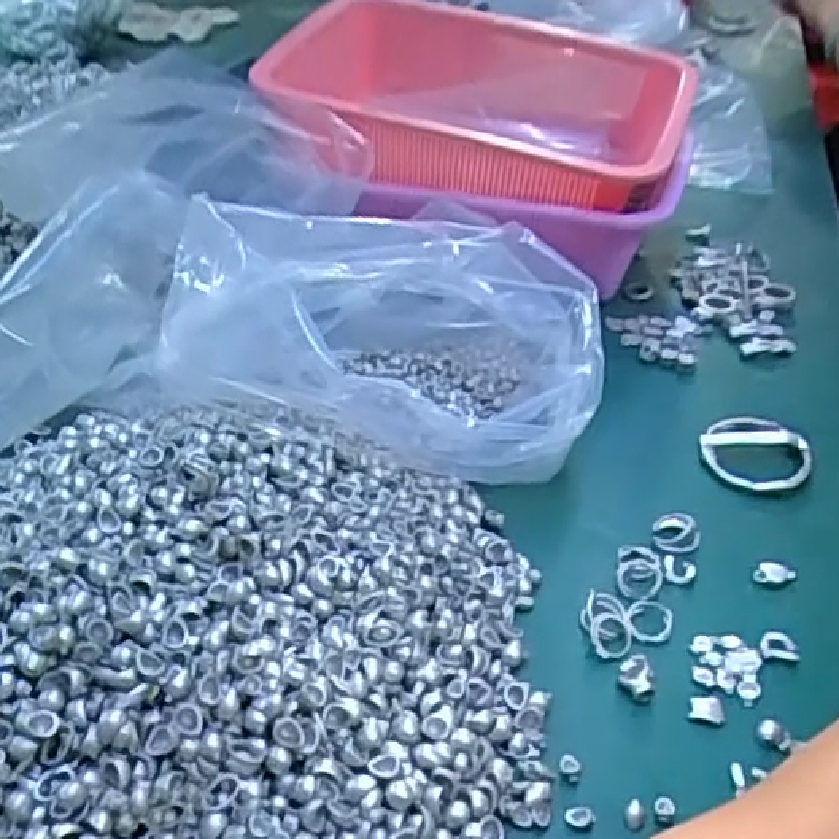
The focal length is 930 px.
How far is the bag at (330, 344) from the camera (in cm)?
51.6
